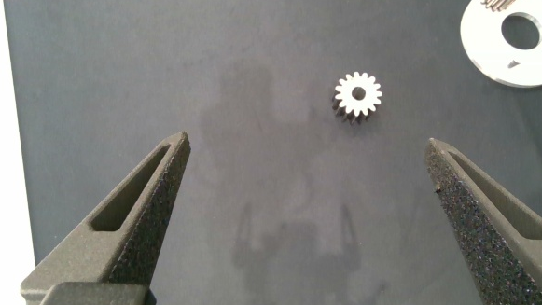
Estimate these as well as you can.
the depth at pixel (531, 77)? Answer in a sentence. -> Relative to the camera, pixel (531, 77) sits at a depth of 342 millimeters.
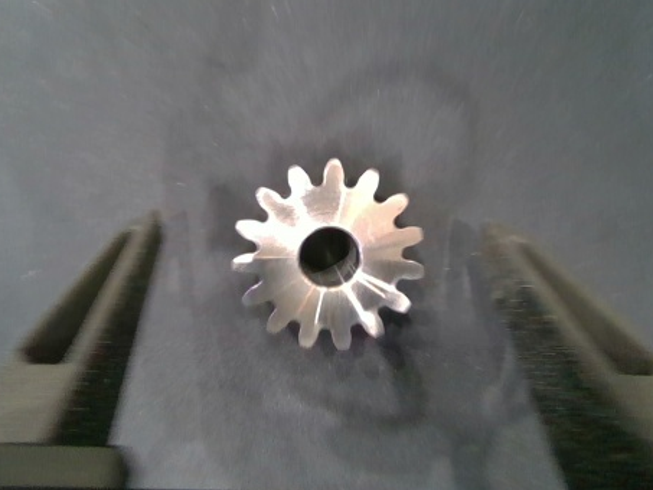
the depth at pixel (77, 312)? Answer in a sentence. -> Relative to the camera, pixel (77, 312) sits at a depth of 87 millimeters.
